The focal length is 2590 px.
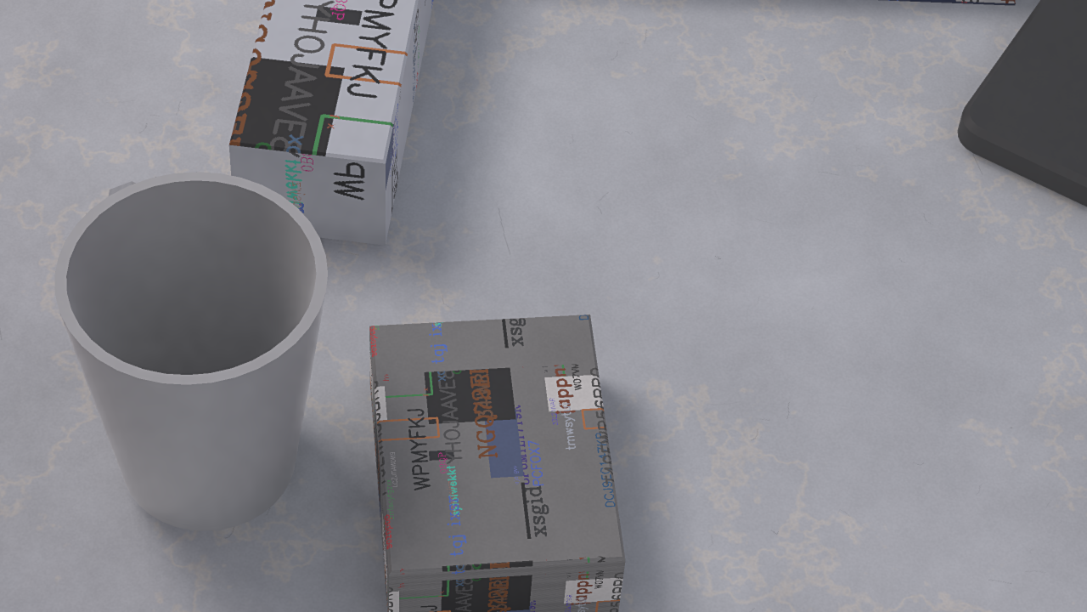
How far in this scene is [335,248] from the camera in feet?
2.564

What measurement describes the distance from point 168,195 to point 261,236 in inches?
1.07

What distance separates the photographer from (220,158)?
80.1 cm

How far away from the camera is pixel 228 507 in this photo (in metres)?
0.708

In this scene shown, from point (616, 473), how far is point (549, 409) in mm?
35

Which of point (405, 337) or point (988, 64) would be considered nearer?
point (405, 337)

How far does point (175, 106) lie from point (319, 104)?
7.0cm

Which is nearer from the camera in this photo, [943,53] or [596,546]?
[596,546]

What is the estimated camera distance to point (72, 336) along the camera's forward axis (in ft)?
2.148

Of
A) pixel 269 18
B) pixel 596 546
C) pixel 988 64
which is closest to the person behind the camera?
pixel 596 546

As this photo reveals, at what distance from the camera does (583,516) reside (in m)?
0.693

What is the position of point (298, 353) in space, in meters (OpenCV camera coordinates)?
(-0.063, 0.012, 0.662)

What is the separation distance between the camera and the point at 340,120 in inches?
29.96

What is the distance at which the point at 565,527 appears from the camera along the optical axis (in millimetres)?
690

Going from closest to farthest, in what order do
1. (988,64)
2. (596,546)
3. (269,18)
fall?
(596,546), (269,18), (988,64)

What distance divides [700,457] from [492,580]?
85 millimetres

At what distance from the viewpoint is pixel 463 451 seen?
2.308ft

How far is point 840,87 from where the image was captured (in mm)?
832

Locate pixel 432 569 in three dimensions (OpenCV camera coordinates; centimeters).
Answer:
(-2.9, 6.9, 68.0)

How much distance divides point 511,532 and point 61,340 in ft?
0.513

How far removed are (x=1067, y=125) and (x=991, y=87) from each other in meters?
0.027

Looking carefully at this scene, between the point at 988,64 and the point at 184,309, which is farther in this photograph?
the point at 988,64

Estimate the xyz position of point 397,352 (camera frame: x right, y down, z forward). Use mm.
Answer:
(-41, 13, 723)
